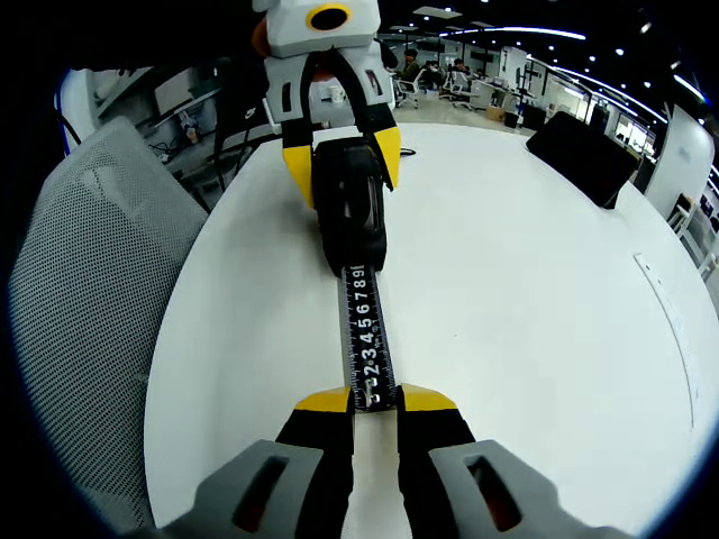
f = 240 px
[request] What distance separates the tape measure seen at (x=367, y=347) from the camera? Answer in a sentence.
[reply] The tape measure seen at (x=367, y=347) sits 0.133 m from the camera.
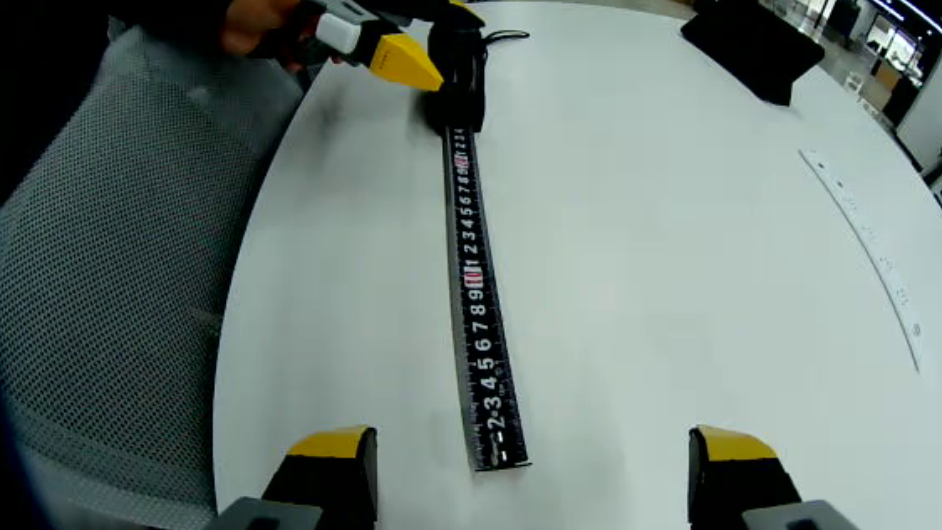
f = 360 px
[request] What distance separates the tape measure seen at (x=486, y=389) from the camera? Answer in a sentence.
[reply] The tape measure seen at (x=486, y=389) sits 0.159 m from the camera.
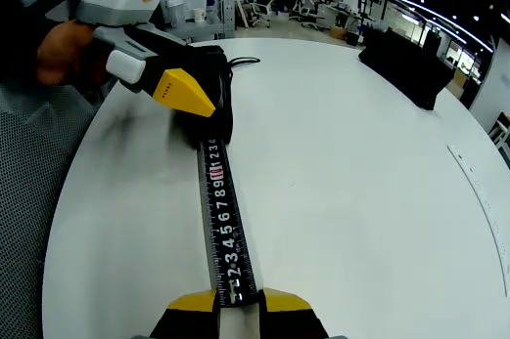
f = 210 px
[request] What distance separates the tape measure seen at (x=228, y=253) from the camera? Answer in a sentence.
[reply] The tape measure seen at (x=228, y=253) sits 0.127 m from the camera.
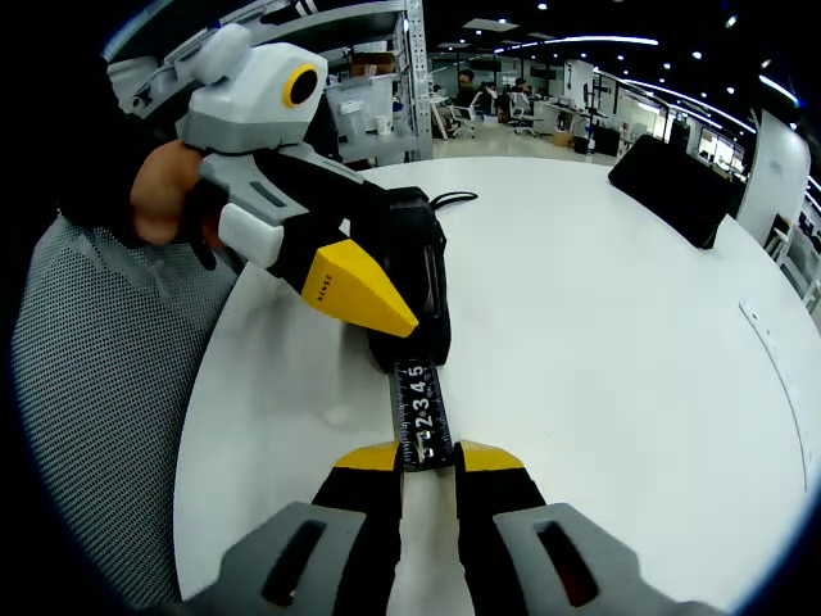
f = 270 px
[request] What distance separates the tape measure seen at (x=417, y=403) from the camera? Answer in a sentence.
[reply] The tape measure seen at (x=417, y=403) sits 0.127 m from the camera.
